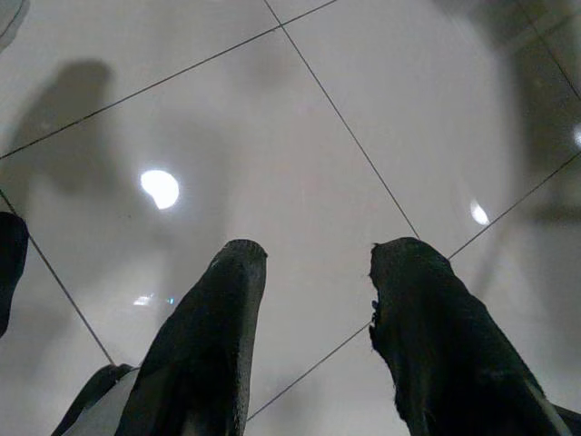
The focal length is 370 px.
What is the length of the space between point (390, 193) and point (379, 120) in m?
0.16

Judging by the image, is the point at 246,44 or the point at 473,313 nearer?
the point at 473,313

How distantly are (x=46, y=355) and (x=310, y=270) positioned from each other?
0.44 metres

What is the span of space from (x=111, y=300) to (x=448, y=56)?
87.5 cm

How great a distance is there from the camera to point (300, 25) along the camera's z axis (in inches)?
29.90

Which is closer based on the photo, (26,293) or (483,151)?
(26,293)

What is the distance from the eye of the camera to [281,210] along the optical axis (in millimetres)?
681

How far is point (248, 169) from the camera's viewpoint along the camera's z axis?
680mm

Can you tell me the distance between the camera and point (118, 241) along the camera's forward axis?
61.3 cm

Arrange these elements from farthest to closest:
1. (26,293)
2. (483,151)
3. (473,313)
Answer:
1. (483,151)
2. (26,293)
3. (473,313)

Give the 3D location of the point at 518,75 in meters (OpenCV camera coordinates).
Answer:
(0.552, -0.330, 0.877)

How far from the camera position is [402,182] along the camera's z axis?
760 millimetres

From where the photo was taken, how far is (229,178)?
669 mm

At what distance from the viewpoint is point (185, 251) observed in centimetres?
63.1

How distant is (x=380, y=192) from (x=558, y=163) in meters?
0.49

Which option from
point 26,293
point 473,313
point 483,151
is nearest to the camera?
point 473,313

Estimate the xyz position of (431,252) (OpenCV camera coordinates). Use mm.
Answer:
(33, 9, 86)

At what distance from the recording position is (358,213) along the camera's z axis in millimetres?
715

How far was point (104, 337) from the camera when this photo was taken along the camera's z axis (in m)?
0.58

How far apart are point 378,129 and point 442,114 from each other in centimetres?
17.8

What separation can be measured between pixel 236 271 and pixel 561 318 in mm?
1027

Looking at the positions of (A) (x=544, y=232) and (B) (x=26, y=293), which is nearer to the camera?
(B) (x=26, y=293)

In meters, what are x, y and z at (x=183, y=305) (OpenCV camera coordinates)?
(-0.021, 0.018, 0.072)
